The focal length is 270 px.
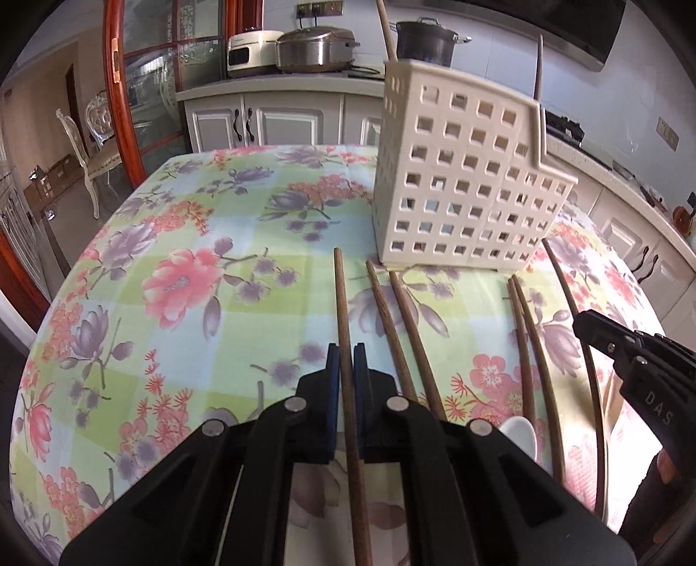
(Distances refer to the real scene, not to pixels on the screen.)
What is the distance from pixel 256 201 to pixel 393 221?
16.4cm

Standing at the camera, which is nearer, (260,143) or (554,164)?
(554,164)

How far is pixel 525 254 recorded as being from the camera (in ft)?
0.646

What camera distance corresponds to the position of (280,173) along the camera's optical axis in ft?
1.021

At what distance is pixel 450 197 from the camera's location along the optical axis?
0.518 feet

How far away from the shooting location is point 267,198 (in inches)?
10.59

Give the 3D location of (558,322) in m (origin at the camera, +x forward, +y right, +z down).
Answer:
(0.180, 0.186, 0.032)

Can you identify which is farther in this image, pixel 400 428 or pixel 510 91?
pixel 510 91

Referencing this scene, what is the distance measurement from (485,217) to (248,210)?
0.711 feet

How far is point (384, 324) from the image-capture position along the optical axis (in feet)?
0.559

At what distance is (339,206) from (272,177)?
0.347 ft

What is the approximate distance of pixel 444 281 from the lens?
203 millimetres

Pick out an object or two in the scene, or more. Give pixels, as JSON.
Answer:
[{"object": "ornate white chair", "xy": [106, 159]}, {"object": "red-framed glass door", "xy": [117, 87]}, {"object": "white rice cooker", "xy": [252, 52]}, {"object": "steel cooker", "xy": [315, 47]}]

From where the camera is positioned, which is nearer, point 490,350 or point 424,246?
point 490,350

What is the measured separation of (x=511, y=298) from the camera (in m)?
0.193

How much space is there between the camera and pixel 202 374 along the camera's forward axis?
0.139m

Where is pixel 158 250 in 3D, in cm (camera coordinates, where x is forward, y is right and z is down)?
(20.9, -17.9, -3.4)

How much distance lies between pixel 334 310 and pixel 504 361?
12.3cm
